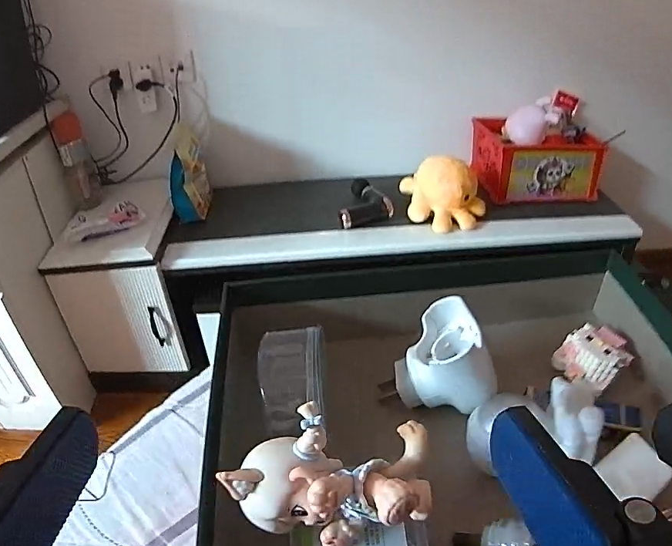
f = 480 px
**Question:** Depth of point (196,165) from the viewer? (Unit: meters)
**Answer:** That's 1.068 m.

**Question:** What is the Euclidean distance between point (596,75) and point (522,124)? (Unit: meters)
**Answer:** approx 0.368 m

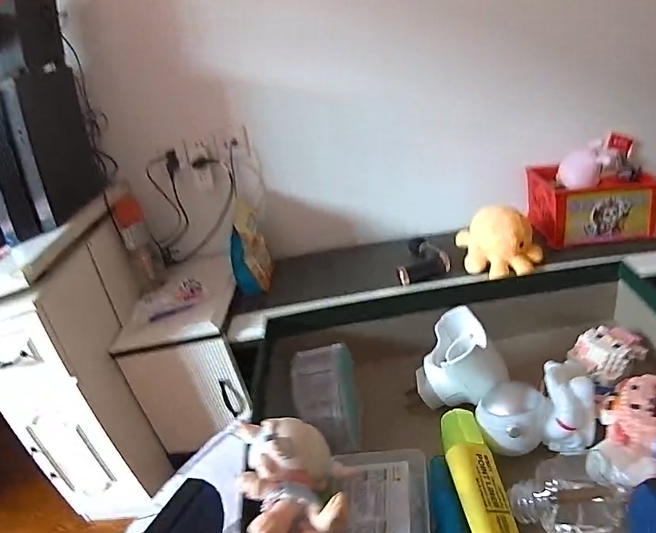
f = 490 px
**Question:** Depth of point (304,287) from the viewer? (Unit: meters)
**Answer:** That's 1.179 m.

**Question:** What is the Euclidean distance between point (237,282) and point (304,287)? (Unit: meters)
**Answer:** approx 0.169 m

